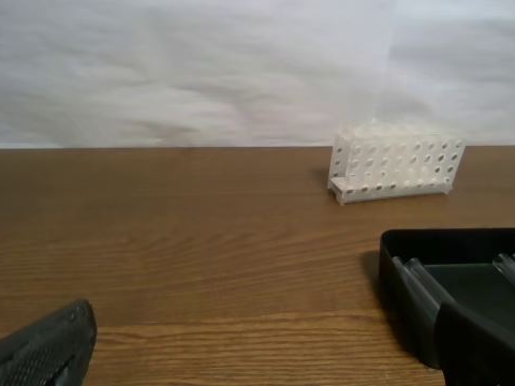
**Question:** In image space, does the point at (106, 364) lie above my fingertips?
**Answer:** no

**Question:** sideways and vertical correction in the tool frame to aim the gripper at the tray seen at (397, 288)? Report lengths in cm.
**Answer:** 12 to the right, 14 down

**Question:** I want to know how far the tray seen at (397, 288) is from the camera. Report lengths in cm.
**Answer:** 31

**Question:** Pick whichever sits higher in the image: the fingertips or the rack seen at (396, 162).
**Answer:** the rack seen at (396, 162)

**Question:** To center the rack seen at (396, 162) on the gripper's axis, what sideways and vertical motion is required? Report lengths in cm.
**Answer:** 17 to the right, 9 down

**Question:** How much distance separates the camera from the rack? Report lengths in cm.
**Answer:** 46

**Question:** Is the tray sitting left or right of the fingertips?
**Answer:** right

